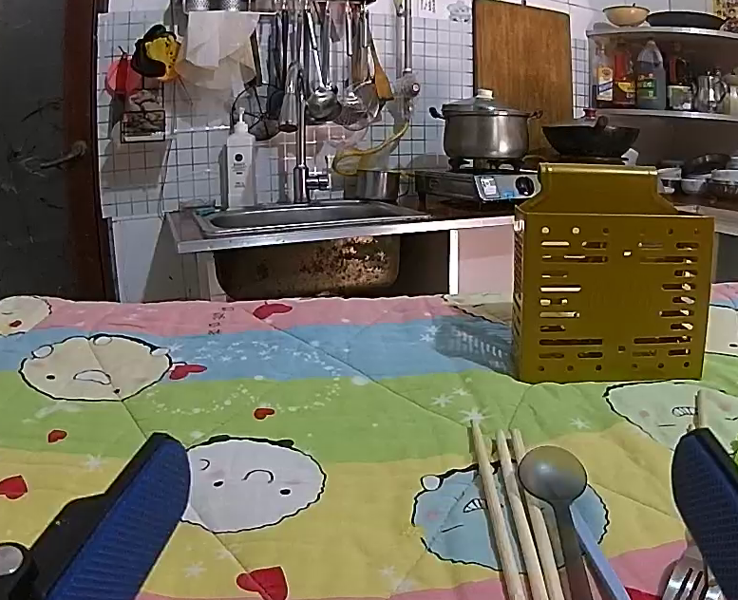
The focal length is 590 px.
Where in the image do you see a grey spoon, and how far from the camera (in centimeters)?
[554, 478], 27.4 centimeters

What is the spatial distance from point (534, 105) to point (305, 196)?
0.919 meters

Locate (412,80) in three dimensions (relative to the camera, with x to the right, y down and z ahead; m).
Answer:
(0.128, -0.685, 1.741)

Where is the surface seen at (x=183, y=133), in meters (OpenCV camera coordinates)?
(-0.547, -0.477, 1.607)

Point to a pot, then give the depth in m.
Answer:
(485, 131), 1.528 m

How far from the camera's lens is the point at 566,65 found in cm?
200.2

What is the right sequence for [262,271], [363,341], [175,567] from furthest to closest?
[262,271] > [363,341] > [175,567]

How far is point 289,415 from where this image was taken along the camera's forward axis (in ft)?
1.283

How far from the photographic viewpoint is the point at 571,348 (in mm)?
423

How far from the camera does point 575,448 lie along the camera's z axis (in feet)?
1.075

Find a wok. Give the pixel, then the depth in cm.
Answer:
(590,136), 164.3 cm

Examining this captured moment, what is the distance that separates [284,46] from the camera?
1.580m

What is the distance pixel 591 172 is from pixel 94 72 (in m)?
1.506

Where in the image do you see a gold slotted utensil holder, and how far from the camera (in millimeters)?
[614, 288], 408 millimeters

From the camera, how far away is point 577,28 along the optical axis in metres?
2.014

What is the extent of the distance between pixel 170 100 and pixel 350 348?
1.355 meters

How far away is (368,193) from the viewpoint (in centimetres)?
174.9

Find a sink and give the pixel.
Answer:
(295, 221)

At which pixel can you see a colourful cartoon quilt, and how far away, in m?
(238, 392), 0.420 m

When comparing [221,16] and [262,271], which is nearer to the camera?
[262,271]

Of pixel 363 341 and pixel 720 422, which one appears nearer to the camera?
pixel 720 422

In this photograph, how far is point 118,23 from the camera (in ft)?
4.763

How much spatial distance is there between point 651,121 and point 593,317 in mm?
2124
